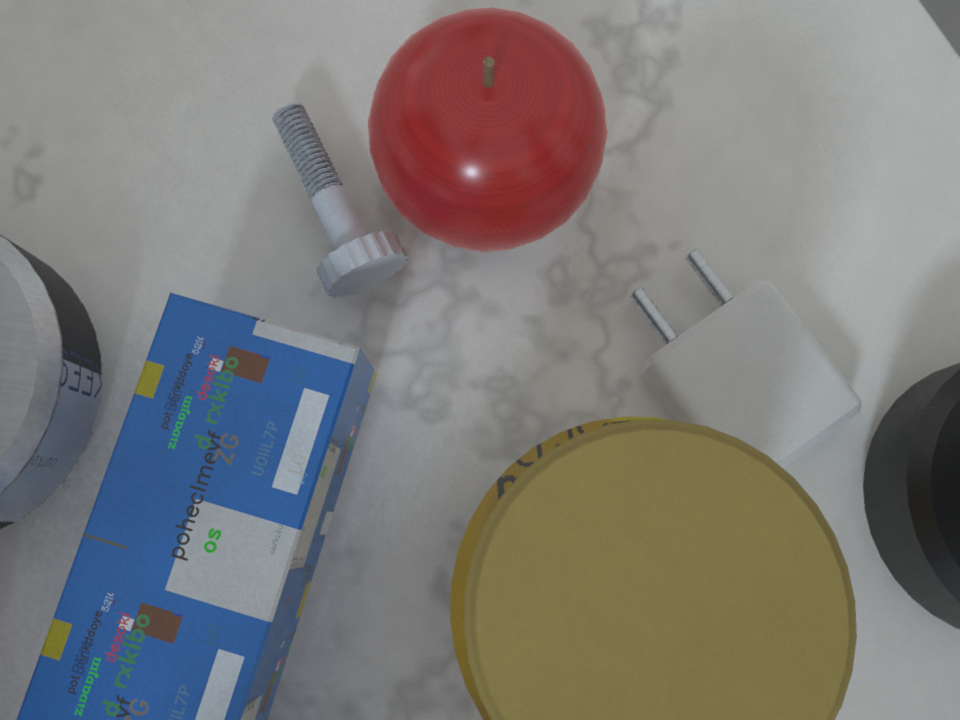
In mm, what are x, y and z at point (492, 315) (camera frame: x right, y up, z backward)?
(4, 13, -273)

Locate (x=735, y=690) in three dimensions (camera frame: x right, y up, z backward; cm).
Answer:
(3.8, -5.0, -14.6)

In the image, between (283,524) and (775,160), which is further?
(775,160)

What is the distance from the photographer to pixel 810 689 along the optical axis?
0.480 feet

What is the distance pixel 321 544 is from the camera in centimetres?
25.8

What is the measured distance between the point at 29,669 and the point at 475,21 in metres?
0.202

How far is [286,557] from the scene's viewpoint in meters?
0.222

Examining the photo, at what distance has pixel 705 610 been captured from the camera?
148 millimetres

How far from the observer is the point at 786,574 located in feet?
0.490

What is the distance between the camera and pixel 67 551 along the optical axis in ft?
0.858

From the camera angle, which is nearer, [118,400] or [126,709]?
[126,709]

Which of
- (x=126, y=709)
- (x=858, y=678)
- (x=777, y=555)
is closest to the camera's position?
(x=777, y=555)

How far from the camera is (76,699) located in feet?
0.710

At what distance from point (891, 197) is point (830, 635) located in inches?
6.74

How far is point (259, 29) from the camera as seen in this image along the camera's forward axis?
0.288 meters

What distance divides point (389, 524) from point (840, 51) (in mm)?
190

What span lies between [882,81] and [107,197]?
228 mm
